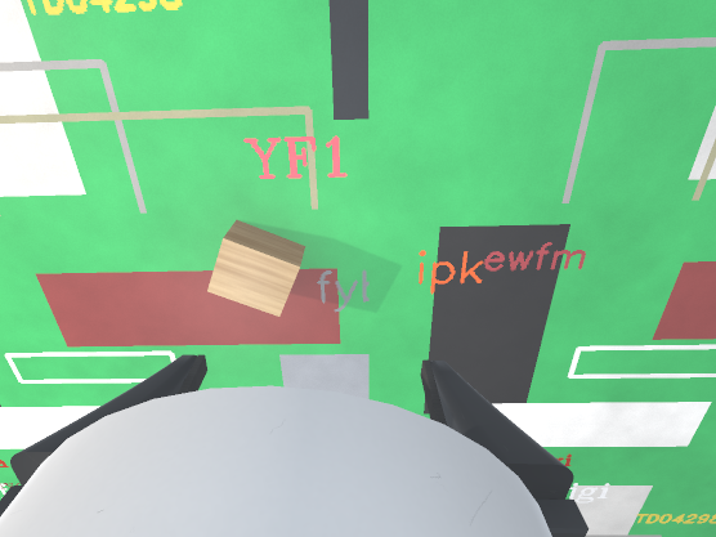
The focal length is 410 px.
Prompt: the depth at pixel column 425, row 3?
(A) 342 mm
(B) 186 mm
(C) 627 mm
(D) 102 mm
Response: (B) 186 mm

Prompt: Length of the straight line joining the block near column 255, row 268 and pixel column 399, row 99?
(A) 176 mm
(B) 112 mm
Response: (B) 112 mm

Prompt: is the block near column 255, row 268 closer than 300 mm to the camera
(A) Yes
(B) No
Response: (A) Yes

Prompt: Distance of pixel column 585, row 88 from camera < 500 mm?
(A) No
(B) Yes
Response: (B) Yes

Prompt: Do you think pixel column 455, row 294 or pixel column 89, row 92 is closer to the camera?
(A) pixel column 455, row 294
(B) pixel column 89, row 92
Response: (B) pixel column 89, row 92

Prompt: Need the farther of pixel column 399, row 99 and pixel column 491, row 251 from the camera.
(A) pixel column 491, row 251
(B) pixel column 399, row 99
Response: (A) pixel column 491, row 251

